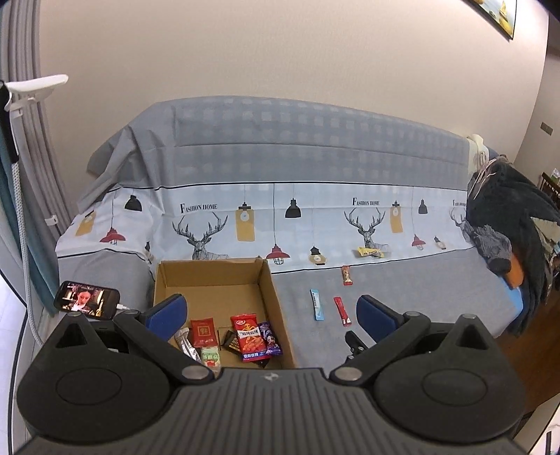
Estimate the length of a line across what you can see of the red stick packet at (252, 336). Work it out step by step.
True span ≈ 5.6 cm
Endpoints: (238, 340), (261, 334)
Span in pixels = sqrt((261 - 238)^2 + (340 - 334)^2) = 24 px
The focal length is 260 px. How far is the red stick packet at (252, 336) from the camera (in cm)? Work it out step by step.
Distance from the camera = focal length * true span / span in pixels = 260 * 5.6 / 24 = 60.7 cm
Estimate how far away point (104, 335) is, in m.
0.08
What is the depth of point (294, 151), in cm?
84.0
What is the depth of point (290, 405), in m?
0.05
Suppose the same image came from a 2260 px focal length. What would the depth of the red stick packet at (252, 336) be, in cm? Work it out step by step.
Distance from the camera = focal length * true span / span in pixels = 2260 * 5.6 / 24 = 527.3 cm
